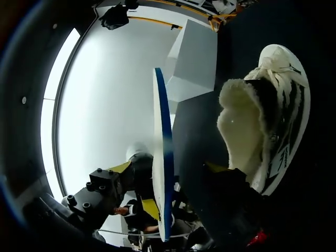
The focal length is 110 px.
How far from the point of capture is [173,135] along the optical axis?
65.6 cm

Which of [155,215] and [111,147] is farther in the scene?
[111,147]

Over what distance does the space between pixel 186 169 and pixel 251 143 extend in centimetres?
32.4

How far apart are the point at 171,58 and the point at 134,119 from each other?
1.033m

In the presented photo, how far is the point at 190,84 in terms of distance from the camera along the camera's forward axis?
33.6cm

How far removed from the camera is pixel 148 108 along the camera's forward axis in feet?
4.886

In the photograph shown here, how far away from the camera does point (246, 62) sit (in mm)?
187

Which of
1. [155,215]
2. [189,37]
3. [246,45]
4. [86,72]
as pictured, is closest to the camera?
[155,215]

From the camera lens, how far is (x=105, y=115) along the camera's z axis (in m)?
1.382

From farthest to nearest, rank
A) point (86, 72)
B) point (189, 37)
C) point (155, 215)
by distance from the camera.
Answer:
point (86, 72), point (189, 37), point (155, 215)

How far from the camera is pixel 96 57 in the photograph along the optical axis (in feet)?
4.087

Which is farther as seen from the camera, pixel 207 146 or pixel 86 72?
pixel 86 72

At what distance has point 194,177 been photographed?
1.079 feet

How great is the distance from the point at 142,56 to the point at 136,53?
0.124 m

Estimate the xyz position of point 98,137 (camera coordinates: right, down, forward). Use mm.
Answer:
(-1035, 194, 1388)

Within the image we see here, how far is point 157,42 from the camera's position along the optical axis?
4.499 feet

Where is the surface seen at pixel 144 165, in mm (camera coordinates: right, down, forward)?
(-58, 97, 249)

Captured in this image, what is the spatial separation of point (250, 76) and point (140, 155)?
304mm

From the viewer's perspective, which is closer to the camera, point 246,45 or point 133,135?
point 246,45

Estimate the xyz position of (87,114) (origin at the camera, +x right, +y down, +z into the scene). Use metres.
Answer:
(-1.201, -0.147, 1.324)

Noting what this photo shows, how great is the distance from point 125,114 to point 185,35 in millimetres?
1337

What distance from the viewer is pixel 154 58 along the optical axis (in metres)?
1.408

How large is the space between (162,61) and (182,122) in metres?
1.271
